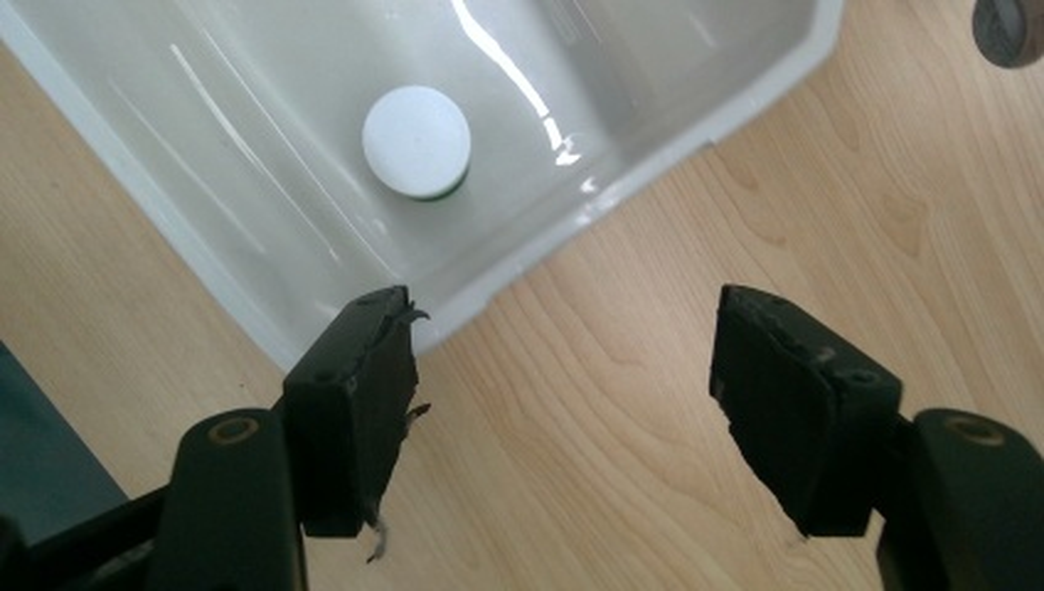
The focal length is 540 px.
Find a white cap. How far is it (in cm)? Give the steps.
Position in the image: (417, 139)
Opposite edges: (416, 87), (416, 198)
Apparent size = 198 − 87 = 111 px
Physical size ≈ 3.9 cm
Distance from the camera = focal length × physical size ÷ apparent size = 540 × 3.9 ÷ 111 = 19.0 cm
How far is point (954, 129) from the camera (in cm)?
27.7
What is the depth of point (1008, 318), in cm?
29.3
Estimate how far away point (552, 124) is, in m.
0.257
